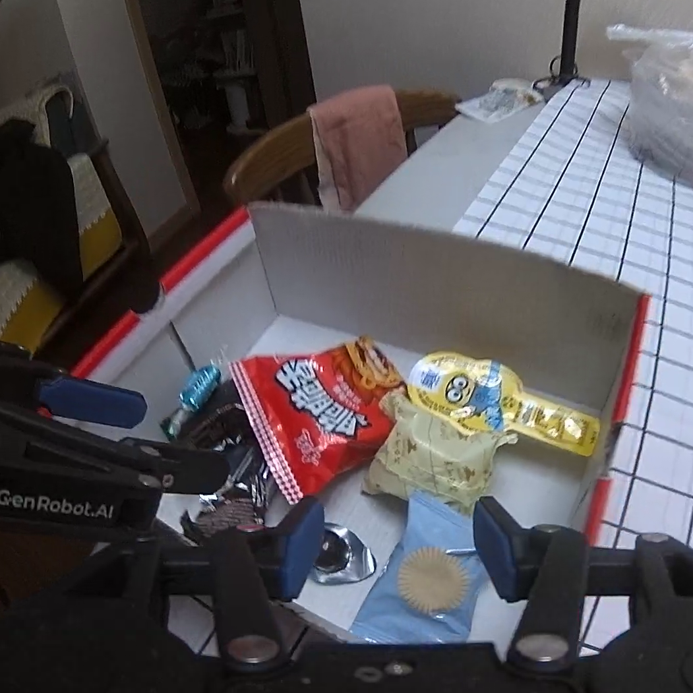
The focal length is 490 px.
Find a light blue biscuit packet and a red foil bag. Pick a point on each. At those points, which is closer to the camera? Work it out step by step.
Light blue biscuit packet: at (386, 618), depth ≈ 23.5 cm
Red foil bag: at (316, 418), depth ≈ 27.5 cm
Comparison: 23.5 < 27.5
Closer: light blue biscuit packet
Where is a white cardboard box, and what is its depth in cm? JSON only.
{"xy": [287, 278], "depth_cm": 36.8}
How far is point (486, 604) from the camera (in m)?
0.247
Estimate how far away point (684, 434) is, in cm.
30.2
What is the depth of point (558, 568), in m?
0.080
